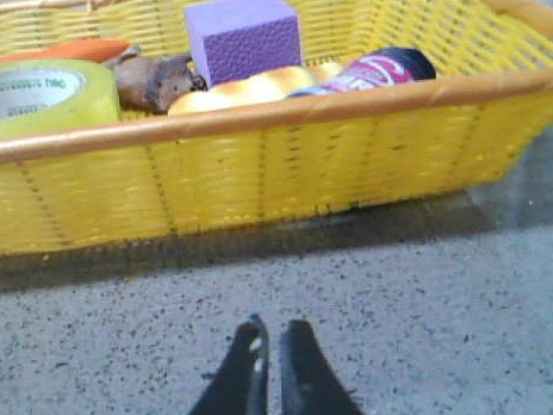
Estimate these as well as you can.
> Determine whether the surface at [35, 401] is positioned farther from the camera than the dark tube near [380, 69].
No
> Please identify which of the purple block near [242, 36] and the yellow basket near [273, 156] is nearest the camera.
The yellow basket
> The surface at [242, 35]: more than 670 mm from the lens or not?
No
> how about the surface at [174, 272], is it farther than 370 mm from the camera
No
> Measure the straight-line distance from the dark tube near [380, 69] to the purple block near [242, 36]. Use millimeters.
98 mm
